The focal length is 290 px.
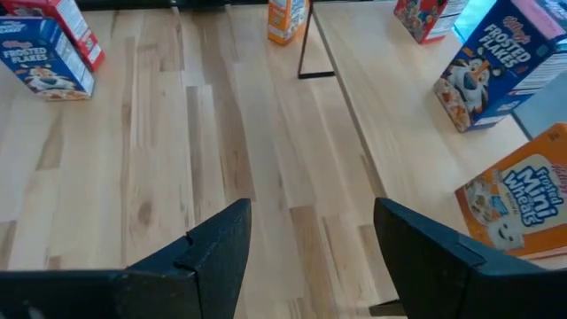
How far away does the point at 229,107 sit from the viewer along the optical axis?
494 millimetres

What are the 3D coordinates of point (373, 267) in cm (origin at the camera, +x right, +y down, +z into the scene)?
(11.6, 14.6, 39.2)

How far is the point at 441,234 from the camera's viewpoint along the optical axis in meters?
0.074

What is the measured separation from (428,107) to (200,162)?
0.323m

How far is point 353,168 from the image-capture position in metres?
0.461

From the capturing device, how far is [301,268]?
0.381m

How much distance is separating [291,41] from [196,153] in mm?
313

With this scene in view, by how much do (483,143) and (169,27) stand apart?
579mm

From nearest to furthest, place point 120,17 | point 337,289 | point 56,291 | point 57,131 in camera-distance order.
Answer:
point 56,291 → point 337,289 → point 57,131 → point 120,17

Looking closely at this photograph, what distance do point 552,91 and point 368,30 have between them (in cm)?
216.0

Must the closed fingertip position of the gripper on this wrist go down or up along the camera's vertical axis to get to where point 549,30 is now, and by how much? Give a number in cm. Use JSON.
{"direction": "up", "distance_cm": 12.1}

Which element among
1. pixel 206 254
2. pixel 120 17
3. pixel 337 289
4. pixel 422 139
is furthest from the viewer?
pixel 120 17

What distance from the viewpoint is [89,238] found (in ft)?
1.217

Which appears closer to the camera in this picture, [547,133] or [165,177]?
[547,133]

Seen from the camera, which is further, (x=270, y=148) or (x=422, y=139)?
(x=270, y=148)

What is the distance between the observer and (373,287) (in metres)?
0.379

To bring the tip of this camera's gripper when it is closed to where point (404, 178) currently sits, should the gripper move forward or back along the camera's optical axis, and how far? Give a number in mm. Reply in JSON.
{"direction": "forward", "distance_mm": 183}

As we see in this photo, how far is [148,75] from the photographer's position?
0.508 m

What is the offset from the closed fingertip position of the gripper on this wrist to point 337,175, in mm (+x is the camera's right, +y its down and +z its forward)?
(67, 5, 344)

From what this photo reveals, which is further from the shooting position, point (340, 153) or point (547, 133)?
point (340, 153)

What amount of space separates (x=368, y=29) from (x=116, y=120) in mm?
411

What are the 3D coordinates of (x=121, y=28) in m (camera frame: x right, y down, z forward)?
(-0.327, -0.257, 0.557)

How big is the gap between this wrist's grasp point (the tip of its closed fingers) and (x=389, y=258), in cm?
3.0

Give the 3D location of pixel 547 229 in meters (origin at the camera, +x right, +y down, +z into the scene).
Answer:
(0.178, 0.048, 0.196)

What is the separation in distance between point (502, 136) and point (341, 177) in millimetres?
212

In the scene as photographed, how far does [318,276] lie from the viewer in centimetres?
37.8

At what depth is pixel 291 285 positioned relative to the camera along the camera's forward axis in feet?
1.213
